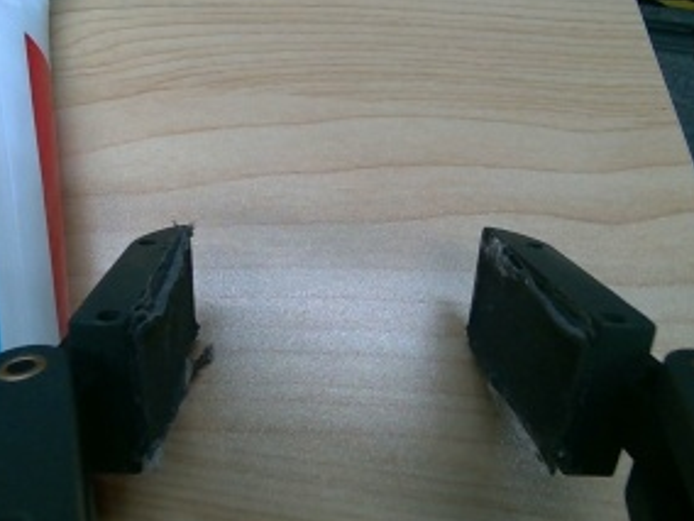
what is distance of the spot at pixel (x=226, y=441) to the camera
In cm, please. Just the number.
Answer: 9.6
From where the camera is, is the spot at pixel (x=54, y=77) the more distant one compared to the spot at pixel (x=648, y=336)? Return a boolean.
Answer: True
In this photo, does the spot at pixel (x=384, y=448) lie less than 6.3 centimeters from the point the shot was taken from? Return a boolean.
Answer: False
